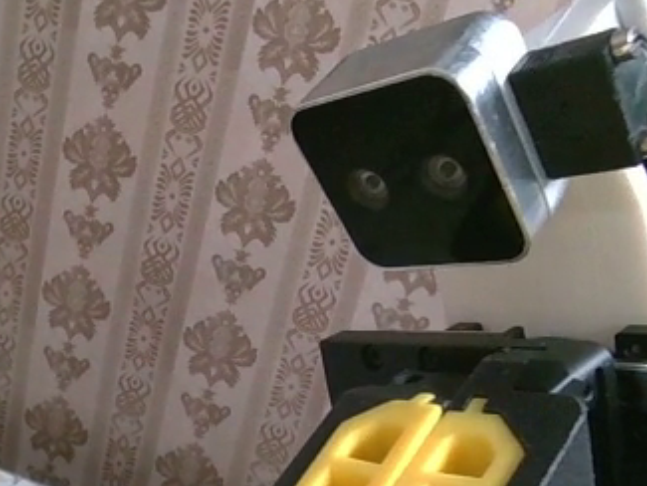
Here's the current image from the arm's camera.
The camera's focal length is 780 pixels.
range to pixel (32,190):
67.7 centimeters
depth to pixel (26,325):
70.6 centimeters
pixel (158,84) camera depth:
64.1 centimeters
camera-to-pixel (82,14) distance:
63.8 centimeters
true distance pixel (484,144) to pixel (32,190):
60.8 centimeters
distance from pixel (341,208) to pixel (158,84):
50.8 centimeters
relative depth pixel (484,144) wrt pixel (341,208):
-2.6 centimeters
